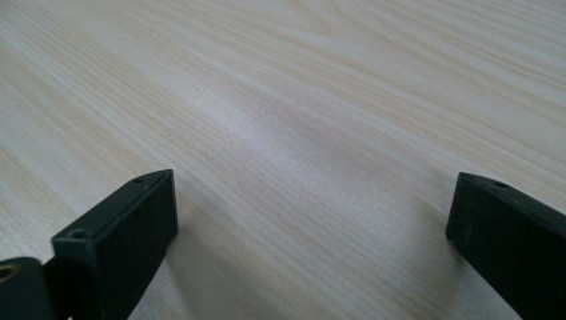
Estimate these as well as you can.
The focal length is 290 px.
What is the depth value of the spot at pixel (x=182, y=31)?
A. 7 cm
B. 14 cm
C. 4 cm
D. 27 cm
B. 14 cm

How far away does the spot at pixel (x=110, y=80) sit from the point where this was shot?
A. 13 cm
B. 25 cm
A. 13 cm

Not the pixel distance, the real one: how far is the spot at pixel (x=110, y=80) from the spot at pixel (x=264, y=68)?
A. 30 cm
B. 19 cm
C. 7 cm
D. 11 cm
C. 7 cm

In terms of depth, which comes first from the camera: the spot at pixel (x=293, y=250) or the spot at pixel (x=264, y=68)?
A. the spot at pixel (x=293, y=250)
B. the spot at pixel (x=264, y=68)
A. the spot at pixel (x=293, y=250)

What's the distance from my viewpoint to the spot at pixel (x=260, y=76)?
A. 13 cm
B. 28 cm
A. 13 cm

